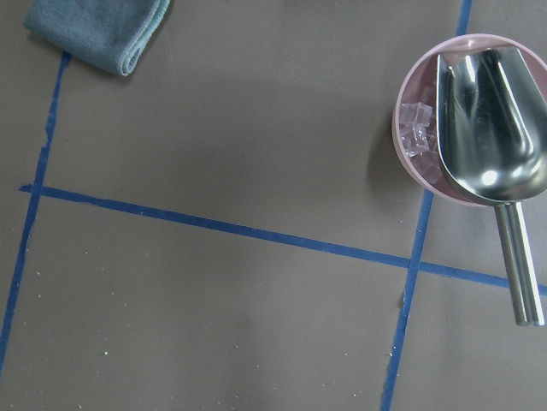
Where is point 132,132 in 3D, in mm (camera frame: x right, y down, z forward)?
(-147, -74, 409)

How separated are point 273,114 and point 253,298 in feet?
0.626

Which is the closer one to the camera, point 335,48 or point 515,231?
point 515,231

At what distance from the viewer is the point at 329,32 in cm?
41.0

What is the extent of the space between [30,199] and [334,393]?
0.372 metres

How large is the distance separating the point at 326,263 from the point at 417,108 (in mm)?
173

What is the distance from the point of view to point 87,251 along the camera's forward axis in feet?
1.339

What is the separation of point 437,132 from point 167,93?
0.867 feet

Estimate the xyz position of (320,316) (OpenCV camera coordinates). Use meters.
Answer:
(0.048, 0.115, 0.406)

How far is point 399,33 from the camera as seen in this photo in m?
0.410

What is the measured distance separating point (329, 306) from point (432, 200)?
152 millimetres

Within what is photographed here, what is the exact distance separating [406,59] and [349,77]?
0.061m

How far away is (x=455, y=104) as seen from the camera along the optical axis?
0.332 m

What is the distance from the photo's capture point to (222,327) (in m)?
0.407

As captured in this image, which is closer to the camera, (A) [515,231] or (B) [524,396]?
(A) [515,231]

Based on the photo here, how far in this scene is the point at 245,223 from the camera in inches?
16.05

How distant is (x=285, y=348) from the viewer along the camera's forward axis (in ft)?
1.332

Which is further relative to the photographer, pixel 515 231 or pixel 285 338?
pixel 285 338

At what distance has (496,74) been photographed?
0.328 m

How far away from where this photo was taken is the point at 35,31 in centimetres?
39.8

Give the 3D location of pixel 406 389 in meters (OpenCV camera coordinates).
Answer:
(0.135, 0.189, 0.405)
